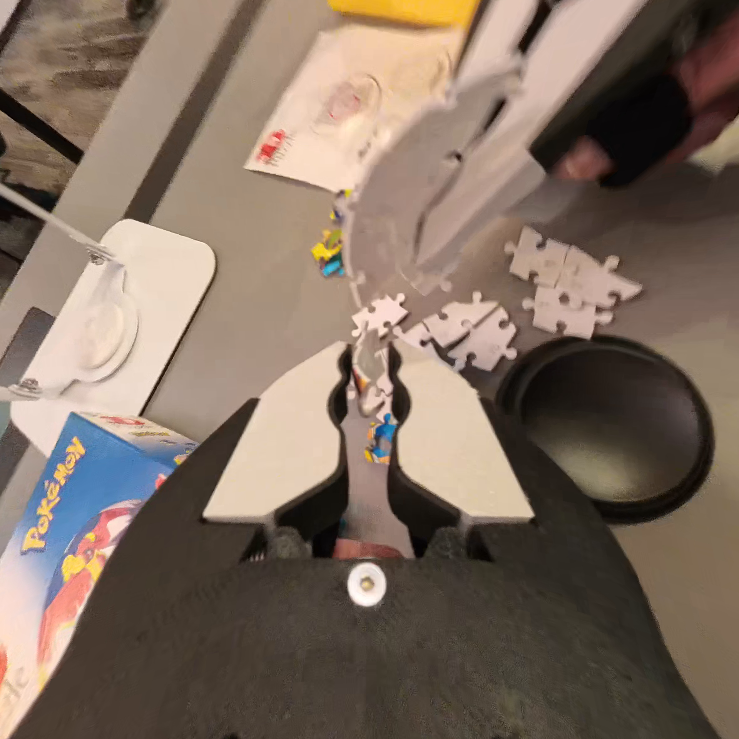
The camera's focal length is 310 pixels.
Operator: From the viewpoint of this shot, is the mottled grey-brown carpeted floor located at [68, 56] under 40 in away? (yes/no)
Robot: no
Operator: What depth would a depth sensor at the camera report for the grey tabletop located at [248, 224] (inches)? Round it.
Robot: 10
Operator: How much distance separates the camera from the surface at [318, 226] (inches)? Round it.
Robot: 9
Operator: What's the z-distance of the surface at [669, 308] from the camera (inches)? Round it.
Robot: 6
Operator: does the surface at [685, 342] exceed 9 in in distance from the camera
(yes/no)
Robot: no
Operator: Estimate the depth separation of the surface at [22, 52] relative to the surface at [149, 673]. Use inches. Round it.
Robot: 98
